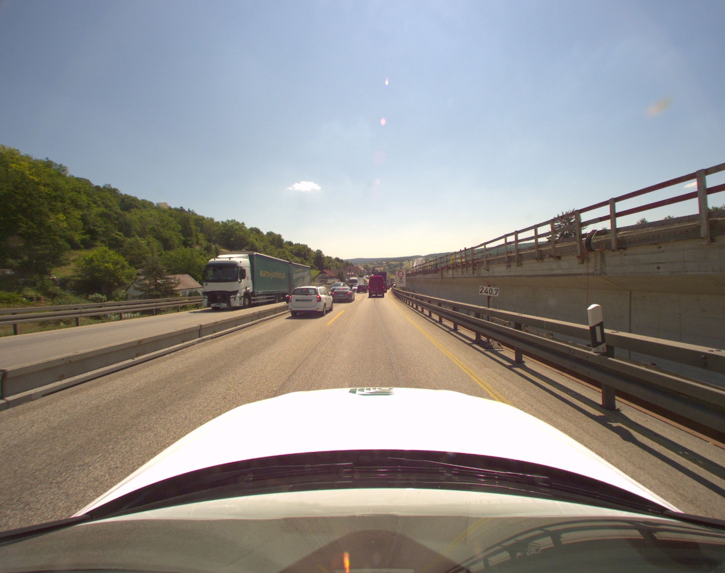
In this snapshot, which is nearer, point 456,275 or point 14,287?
point 456,275

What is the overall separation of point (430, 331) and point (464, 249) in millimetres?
14006

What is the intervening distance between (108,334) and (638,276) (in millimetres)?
16932

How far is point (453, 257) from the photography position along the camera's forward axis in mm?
24538

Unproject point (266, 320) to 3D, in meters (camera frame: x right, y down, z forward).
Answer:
(-4.51, 1.57, 12.05)

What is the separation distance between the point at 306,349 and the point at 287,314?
8.88 metres

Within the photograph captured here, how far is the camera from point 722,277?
6.10 meters

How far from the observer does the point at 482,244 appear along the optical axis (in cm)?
1798

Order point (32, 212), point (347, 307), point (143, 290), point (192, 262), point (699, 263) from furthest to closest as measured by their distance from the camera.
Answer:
point (192, 262) → point (32, 212) → point (143, 290) → point (347, 307) → point (699, 263)

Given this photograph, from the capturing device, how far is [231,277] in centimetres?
2048

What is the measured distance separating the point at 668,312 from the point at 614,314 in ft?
5.84

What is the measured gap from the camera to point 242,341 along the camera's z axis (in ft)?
25.2

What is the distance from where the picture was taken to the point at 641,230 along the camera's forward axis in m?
7.75

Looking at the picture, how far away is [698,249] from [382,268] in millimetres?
46931

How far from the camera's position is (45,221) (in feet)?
152

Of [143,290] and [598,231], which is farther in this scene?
[143,290]

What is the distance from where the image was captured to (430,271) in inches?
1372

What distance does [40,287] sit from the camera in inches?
1774

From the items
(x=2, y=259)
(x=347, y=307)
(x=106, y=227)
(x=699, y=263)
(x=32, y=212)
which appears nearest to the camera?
(x=699, y=263)

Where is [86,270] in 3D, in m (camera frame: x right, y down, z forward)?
(-53.56, -2.70, 51.61)

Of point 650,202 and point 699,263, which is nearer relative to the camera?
point 699,263

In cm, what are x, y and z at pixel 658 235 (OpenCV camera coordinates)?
(775, -128, 723)

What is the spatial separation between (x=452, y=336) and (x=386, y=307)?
1018 centimetres
